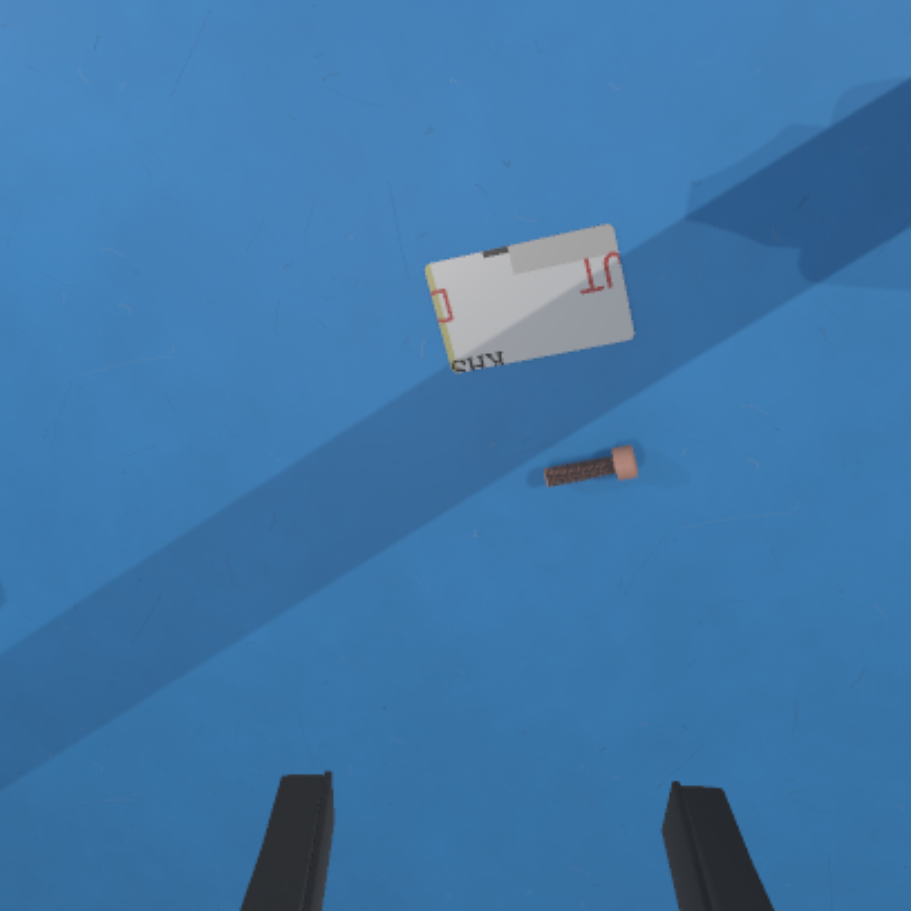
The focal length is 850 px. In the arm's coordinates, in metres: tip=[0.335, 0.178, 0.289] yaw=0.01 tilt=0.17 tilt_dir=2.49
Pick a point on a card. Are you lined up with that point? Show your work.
Card: pixel (531, 298)
Where the gripper would land: (555, 304)
Gap right in the picture ≈ -0.011 m
Gap up in the picture ≈ 0.001 m
Picture right, in the arm's axes = (cos(yaw), sin(yaw)) = (cos(0.01), sin(0.01)) = (1.000, 0.010)
Picture up, in the arm's axes = (-sin(yaw), cos(yaw)) = (-0.010, 1.000)
Move = gap right · picture right + gap up · picture up = -0.011 · (1.000, 0.010) + 0.001 · (-0.010, 1.000) = (-0.011, 0.001) m
Target = tip + move = (0.335, 0.178) + (-0.011, 0.001) = (0.324, 0.179) m
Distance to move = √((-0.011)² + 0.001²) = 0.011 m
Lined up (within 0.02 m)? 0.011 < 0.02, so yes
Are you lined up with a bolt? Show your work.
Bolt: pixel (594, 468)
Where the gripper would land: (555, 304)
Gap right in the picture ≈ 0.024 m
Gap up in the picture ≈ -0.076 m
Picture right, in the arm's axes = (cos(yaw), sin(yaw)) = (cos(0.01), sin(0.01)) = (1.000, 0.010)
Picture up, in the arm's axes = (-sin(yaw), cos(yaw)) = (-0.010, 1.000)
Move = gap right · picture right + gap up · picture up = 0.024 · (1.000, 0.010) + (-0.076) · (-0.010, 1.000) = (0.025, -0.076) m
Target = tip + move = (0.335, 0.178) + (0.025, -0.076) = (0.360, 0.102) m
Distance to move = √(0.025² + (-0.076)²) = 0.080 m
Lined up (within 0.02 m)? 0.080 ≥ 0.02, so no
